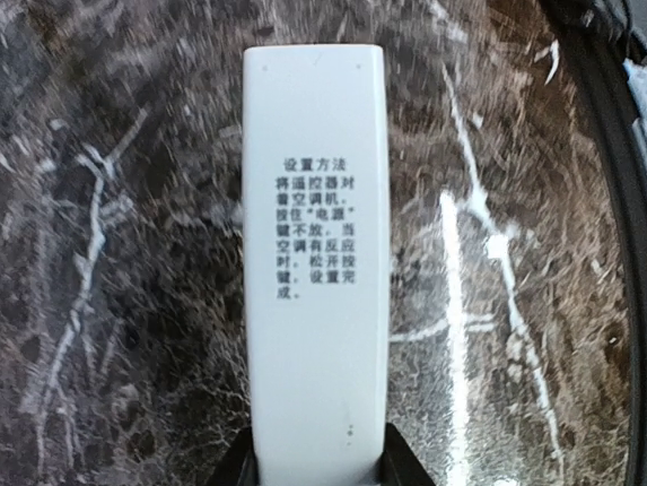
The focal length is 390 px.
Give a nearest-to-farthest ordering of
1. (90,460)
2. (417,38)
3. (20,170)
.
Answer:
(90,460), (20,170), (417,38)

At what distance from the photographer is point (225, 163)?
8.14 inches

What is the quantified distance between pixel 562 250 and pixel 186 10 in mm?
304

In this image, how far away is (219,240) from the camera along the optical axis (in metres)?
0.195

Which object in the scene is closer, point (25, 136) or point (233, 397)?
point (233, 397)

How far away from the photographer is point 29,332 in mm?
173

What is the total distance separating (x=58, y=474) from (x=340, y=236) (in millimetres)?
215

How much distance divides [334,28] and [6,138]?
0.247 m

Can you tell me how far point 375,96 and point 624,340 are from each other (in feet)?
0.798

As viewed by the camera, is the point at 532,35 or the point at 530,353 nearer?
the point at 530,353

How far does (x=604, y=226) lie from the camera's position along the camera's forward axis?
21.4cm

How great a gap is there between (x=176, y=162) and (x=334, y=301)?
0.552ft

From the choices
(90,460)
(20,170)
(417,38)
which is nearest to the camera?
(90,460)

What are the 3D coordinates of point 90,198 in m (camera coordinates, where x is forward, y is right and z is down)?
(0.196, -0.135, -0.026)

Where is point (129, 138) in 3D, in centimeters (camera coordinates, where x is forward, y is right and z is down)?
(20.7, -11.7, -6.3)

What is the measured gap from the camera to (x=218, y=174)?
0.205 m

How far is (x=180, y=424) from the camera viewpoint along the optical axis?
16.9 centimetres

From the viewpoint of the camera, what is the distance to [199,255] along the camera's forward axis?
0.632 ft

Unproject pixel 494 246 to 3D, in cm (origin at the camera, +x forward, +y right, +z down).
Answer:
(20.5, 9.6, 0.2)

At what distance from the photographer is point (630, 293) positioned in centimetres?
20.3

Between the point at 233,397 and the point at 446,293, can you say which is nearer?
the point at 233,397

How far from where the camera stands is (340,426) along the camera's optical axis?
2.88 inches

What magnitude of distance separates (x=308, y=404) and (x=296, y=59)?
67 mm
